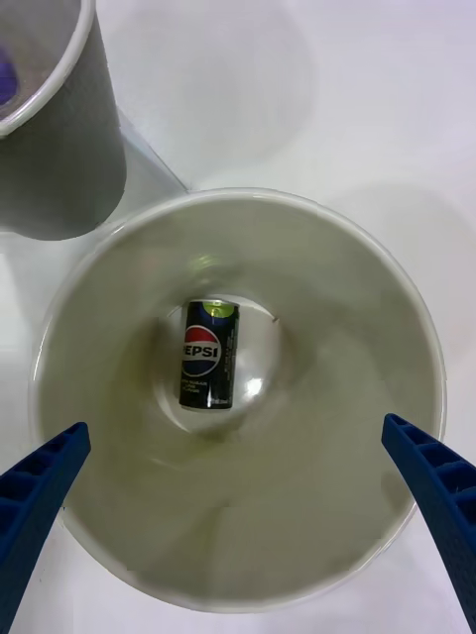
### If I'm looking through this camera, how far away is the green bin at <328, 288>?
10.7 inches

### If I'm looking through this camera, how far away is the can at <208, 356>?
14.1 inches

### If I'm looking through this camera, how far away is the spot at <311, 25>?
17.7 inches

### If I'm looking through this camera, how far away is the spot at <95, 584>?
15.2 inches

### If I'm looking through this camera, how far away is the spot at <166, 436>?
13.7 inches

